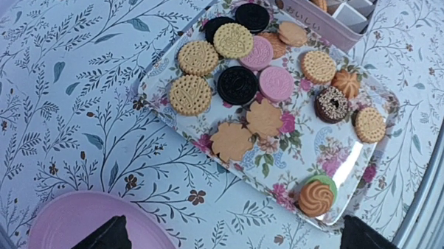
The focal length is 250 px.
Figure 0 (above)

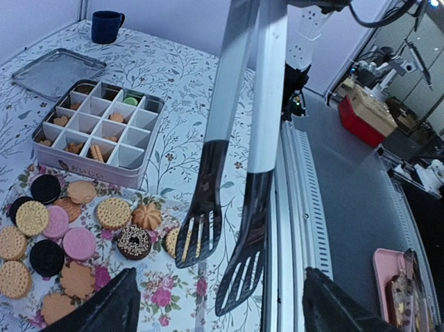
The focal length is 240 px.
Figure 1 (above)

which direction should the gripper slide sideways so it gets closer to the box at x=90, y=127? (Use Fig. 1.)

left

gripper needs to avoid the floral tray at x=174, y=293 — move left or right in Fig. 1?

right

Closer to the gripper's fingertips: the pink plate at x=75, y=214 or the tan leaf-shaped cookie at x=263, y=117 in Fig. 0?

the tan leaf-shaped cookie

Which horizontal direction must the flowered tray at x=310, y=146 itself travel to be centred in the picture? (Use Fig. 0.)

left

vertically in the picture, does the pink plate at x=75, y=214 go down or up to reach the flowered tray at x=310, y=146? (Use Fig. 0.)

up

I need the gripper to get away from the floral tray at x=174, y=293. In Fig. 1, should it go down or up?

up

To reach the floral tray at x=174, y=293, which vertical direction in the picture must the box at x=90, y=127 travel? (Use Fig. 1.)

down

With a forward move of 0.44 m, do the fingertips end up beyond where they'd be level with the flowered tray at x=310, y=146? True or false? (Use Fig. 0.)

true

